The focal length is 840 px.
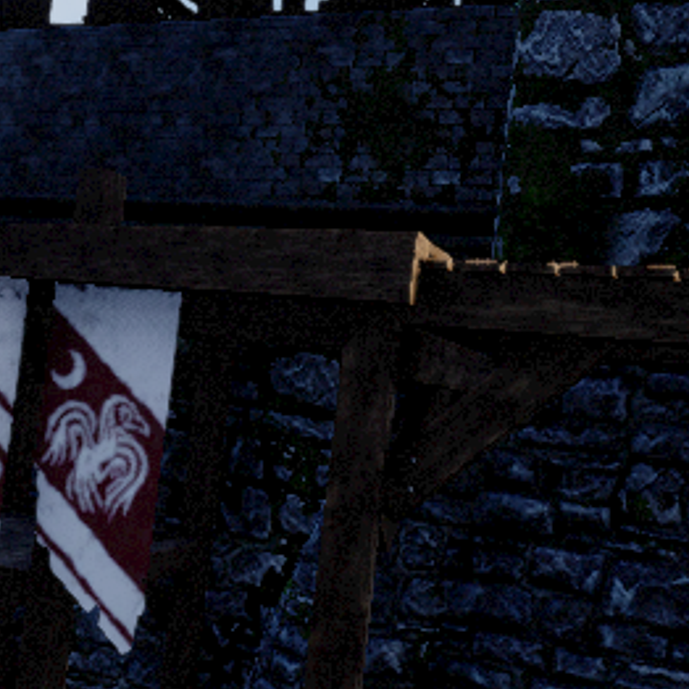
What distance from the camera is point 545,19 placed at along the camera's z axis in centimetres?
806

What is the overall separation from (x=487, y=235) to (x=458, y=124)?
1.40m

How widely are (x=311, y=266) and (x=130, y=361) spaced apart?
1.84m

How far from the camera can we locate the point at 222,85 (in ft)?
37.6

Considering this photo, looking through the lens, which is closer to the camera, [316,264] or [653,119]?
[316,264]

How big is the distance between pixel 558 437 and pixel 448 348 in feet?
5.57

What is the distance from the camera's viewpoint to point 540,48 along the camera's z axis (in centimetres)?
806

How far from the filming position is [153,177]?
11.7 metres

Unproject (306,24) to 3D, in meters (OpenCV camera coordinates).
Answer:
(-0.53, -4.15, 11.17)

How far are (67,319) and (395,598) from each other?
3463 mm

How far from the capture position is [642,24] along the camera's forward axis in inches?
303

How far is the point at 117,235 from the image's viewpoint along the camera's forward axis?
5.92 meters

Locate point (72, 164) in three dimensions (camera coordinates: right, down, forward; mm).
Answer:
(-3959, -2577, 12089)

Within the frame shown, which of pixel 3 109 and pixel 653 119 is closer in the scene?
pixel 653 119

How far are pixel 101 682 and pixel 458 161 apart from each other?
28.4 feet

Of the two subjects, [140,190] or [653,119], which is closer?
[653,119]

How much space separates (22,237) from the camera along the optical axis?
20.5 ft

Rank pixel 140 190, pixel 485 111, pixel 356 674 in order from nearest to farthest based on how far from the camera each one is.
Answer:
pixel 356 674 < pixel 485 111 < pixel 140 190

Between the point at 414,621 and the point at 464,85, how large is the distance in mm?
6563

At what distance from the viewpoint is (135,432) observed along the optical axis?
20.4ft

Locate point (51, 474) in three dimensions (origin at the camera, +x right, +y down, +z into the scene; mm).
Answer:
(-2285, 1019, 6385)

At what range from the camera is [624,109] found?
7.68 m

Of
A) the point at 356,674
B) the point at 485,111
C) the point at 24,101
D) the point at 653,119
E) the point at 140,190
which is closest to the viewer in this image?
the point at 356,674
